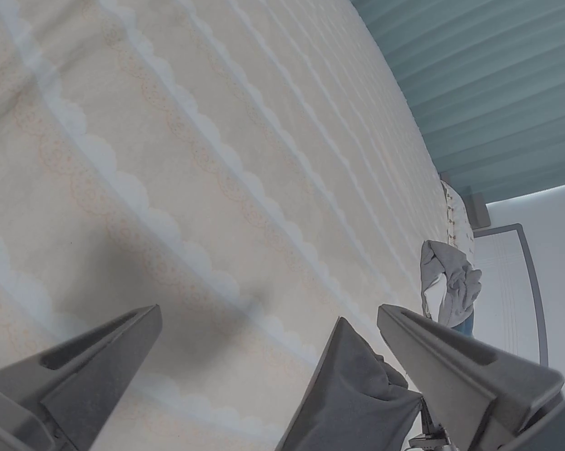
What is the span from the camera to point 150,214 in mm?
127

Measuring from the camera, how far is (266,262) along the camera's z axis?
19.0cm

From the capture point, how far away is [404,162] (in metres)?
0.614

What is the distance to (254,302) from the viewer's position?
0.175 meters

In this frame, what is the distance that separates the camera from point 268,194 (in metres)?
0.201

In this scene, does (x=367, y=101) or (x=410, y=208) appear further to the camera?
(x=410, y=208)

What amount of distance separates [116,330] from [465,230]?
139.1 centimetres

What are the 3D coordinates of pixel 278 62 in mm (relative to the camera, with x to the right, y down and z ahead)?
(-2, -198, 246)

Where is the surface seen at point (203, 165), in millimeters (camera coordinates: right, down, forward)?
(-56, -42, 159)

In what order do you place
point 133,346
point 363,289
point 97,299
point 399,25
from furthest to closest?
point 399,25, point 363,289, point 97,299, point 133,346

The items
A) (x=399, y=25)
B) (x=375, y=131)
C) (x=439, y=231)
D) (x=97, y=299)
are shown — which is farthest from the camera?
(x=399, y=25)

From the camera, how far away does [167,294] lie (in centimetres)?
12.9

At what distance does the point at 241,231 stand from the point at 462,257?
0.665 meters

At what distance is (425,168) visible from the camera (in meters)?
0.912

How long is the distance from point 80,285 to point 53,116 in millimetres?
94

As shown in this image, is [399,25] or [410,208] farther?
[399,25]

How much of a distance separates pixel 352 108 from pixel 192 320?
411mm

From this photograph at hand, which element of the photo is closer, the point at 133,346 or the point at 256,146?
the point at 133,346

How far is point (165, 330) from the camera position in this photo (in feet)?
0.408

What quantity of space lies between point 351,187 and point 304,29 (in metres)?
0.287

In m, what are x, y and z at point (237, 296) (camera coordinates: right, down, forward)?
(-0.032, 0.051, 0.165)

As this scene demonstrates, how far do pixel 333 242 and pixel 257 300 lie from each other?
0.396 ft

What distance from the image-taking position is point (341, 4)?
0.616 m
